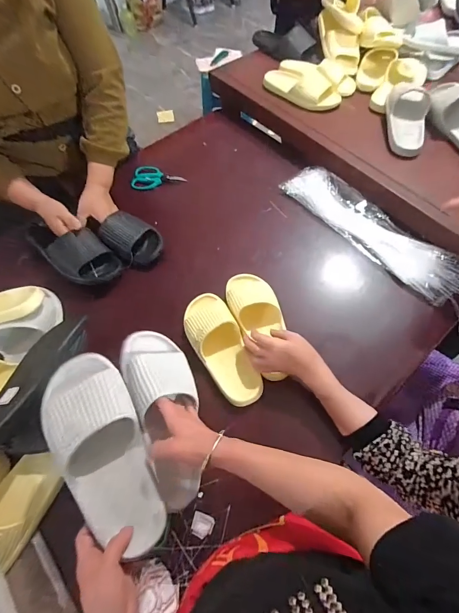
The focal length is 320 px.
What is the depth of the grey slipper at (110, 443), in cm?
42.6
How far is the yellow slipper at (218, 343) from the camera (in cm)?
64.4
